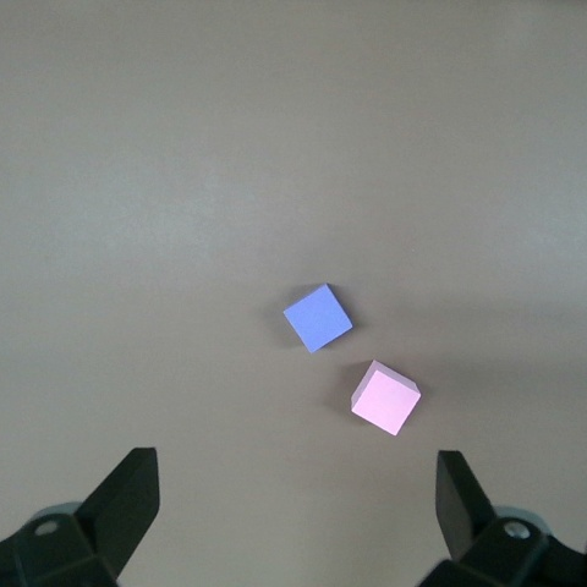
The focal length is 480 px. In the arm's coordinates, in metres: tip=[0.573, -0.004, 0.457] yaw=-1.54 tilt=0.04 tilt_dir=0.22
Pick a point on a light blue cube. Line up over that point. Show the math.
Light blue cube: at (316, 317)
Where the gripper would land: (321, 335)
Gap right in the image ≈ -0.005 m
Gap up in the image ≈ 0.021 m
Image right, in the arm's axes = (cos(yaw), sin(yaw)) = (cos(-1.54), sin(-1.54)) = (0.031, -1.000)
Image up, in the arm's axes = (-sin(yaw), cos(yaw)) = (1.000, 0.031)
Move = gap right × image right + gap up × image up = -0.005 × (0.031, -1.000) + 0.021 × (1.000, 0.031) = (0.021, 0.006) m
Target = tip + move = (0.573, -0.004) + (0.021, 0.006) = (0.594, 0.002) m
Distance to move = √(0.021² + 0.006²) = 0.022 m
Lined up before moving (within 0.02 m)? 0.022 ≥ 0.02, so no
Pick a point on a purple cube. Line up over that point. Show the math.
Purple cube: at (387, 396)
Where the gripper would land: (321, 335)
Gap right in the image ≈ 0.078 m
Gap up in the image ≈ -0.076 m
Image right, in the arm's axes = (cos(yaw), sin(yaw)) = (cos(-1.54), sin(-1.54)) = (0.031, -1.000)
Image up, in the arm's axes = (-sin(yaw), cos(yaw)) = (1.000, 0.031)
Move = gap right × image right + gap up × image up = 0.078 × (0.031, -1.000) + (-0.076) × (1.000, 0.031) = (-0.074, -0.080) m
Target = tip + move = (0.573, -0.004) + (-0.074, -0.080) = (0.499, -0.084) m
Distance to move = √((-0.074)² + (-0.080)²) = 0.109 m
Lined up before moving (within 0.02 m)? 0.109 ≥ 0.02, so no
